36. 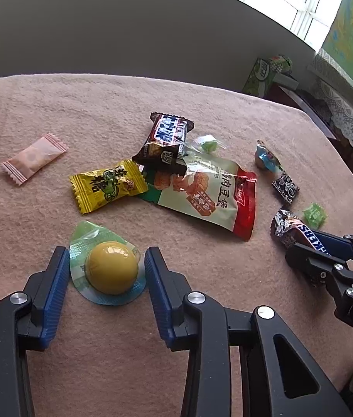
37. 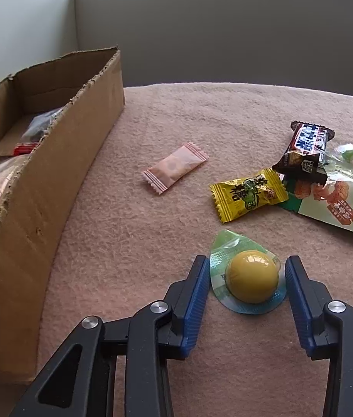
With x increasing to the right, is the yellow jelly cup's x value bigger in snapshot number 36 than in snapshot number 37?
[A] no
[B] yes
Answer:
A
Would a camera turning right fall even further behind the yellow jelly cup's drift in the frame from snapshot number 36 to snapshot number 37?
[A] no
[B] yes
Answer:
A
